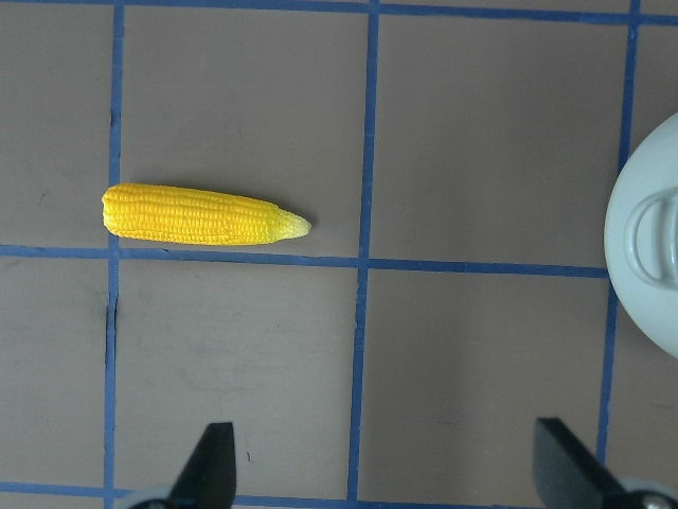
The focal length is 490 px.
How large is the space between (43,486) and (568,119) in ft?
2.038

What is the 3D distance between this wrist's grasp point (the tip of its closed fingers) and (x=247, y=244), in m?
0.307

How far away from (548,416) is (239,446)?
0.301 meters

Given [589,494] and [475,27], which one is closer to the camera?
[589,494]

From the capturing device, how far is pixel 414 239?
1.532ft

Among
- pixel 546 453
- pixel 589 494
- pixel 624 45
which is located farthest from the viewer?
pixel 624 45

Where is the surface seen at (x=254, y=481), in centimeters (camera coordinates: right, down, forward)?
(-8.7, 22.4, 48.0)

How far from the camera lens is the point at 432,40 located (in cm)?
45.8

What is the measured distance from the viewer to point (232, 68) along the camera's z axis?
18.15 inches

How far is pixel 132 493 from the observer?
482 millimetres

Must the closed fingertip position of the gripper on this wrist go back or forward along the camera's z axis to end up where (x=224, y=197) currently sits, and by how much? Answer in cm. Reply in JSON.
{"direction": "forward", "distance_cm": 27.3}

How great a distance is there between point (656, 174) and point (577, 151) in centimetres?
8.2

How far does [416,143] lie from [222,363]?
0.281 meters

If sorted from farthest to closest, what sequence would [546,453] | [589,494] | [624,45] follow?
[624,45] → [546,453] → [589,494]

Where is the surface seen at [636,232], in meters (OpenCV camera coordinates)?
(0.237, -0.017, 0.396)

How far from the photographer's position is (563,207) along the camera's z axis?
46.4cm

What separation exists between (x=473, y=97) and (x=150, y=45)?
307 millimetres

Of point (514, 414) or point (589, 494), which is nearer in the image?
point (589, 494)

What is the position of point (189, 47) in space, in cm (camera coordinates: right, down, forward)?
(-14.5, -19.4, 46.0)

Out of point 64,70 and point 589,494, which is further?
point 64,70

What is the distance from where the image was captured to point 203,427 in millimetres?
478

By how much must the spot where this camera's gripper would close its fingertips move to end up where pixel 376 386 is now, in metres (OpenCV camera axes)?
(0.020, 0.070, 0.314)

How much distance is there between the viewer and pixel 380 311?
0.471m

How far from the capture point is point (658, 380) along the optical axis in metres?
0.471

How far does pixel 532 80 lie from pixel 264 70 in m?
0.251

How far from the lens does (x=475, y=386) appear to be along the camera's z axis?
473 millimetres

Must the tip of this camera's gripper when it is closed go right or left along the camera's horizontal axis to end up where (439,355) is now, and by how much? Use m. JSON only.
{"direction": "right", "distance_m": 0.080}
